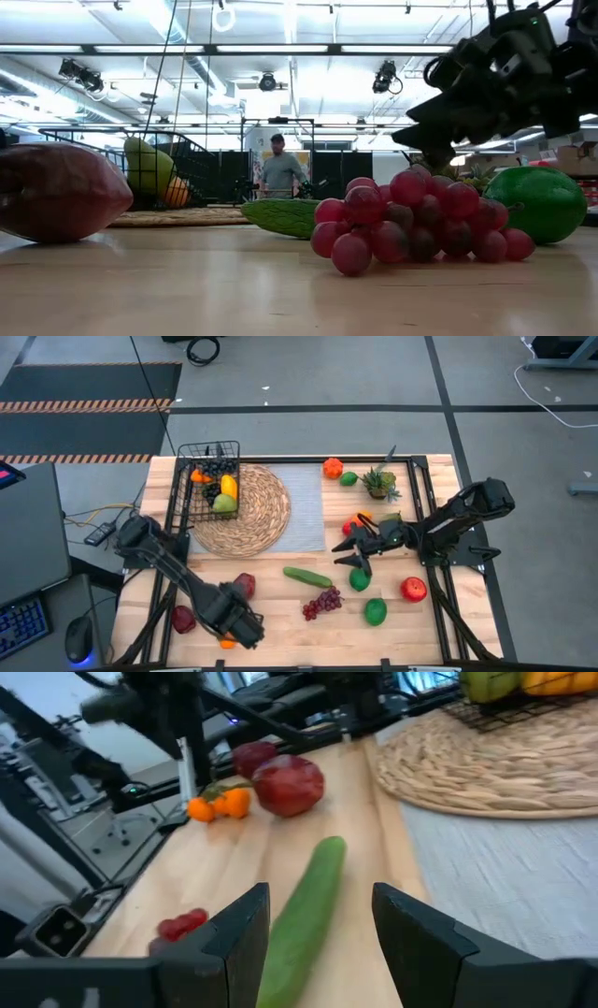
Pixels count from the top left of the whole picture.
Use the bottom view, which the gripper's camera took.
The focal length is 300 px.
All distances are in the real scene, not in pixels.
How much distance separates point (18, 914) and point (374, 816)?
2.222 meters

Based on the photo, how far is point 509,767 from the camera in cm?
30.1

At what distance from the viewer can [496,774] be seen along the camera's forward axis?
0.983ft

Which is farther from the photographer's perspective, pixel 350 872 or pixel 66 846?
pixel 66 846

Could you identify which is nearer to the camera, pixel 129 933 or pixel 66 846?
pixel 129 933

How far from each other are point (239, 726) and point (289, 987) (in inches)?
27.93

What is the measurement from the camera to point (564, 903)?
0.607ft

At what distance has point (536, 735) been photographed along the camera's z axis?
0.334 m

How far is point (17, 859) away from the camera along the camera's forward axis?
1781mm

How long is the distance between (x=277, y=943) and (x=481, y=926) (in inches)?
5.18

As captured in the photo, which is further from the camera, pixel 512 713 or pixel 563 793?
pixel 512 713

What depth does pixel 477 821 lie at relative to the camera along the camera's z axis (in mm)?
270

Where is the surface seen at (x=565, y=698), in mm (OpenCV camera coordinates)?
(331, -176, 371)

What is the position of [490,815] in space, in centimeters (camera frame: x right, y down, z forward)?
(16.9, -2.3, 26.3)

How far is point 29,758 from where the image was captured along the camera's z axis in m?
2.728

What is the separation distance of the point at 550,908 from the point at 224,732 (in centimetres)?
74.6

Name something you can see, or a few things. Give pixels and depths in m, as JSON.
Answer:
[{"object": "cucumber", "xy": [304, 912], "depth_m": 0.217}]

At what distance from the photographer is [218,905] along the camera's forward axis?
309 mm
